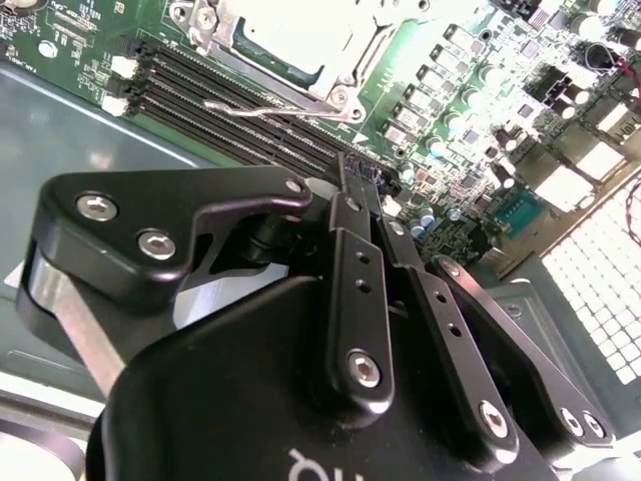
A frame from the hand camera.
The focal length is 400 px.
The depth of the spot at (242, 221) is 111 mm.
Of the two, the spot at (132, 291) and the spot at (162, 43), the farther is the spot at (162, 43).
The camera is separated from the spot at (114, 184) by 81 mm.
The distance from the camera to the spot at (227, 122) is 206 mm.
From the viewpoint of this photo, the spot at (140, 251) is 71 mm away.
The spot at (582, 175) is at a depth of 187 mm.
